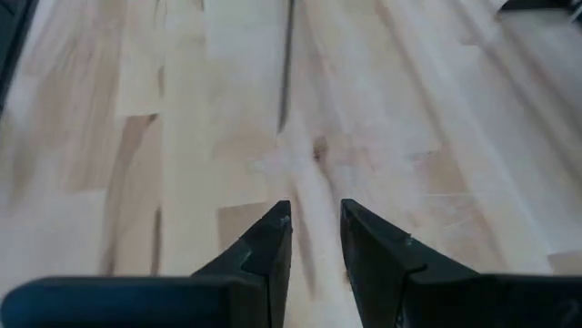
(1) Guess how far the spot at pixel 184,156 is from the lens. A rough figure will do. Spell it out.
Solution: two hundred sixty-four millimetres
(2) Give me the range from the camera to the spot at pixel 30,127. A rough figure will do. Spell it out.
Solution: two hundred sixty-five millimetres
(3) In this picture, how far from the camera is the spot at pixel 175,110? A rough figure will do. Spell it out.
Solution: two hundred eighty-six millimetres
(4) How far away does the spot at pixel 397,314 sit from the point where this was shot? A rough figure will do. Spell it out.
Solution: sixty-seven millimetres
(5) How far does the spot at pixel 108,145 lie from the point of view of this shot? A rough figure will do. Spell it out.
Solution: two hundred sixty-three millimetres
